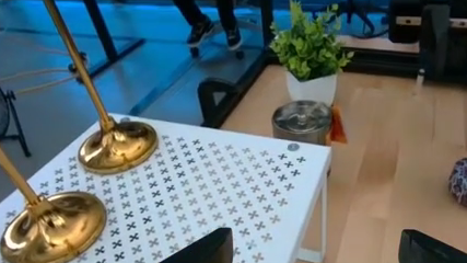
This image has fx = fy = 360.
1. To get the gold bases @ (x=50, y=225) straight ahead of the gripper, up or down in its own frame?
down
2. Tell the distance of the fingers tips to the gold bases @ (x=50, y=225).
~20cm
